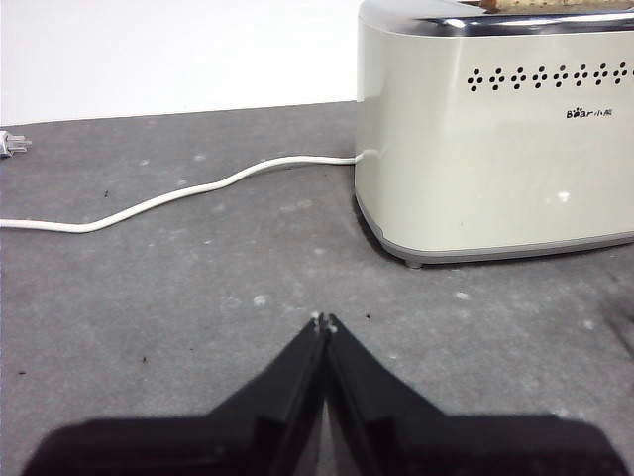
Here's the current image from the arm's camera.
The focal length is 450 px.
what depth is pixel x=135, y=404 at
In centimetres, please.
25.6 centimetres
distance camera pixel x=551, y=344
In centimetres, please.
28.6 centimetres
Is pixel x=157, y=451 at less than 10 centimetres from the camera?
Yep
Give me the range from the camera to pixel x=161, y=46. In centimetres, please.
66.8 centimetres
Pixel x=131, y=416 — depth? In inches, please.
9.8 inches
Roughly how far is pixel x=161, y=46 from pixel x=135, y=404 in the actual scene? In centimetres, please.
57.5 centimetres
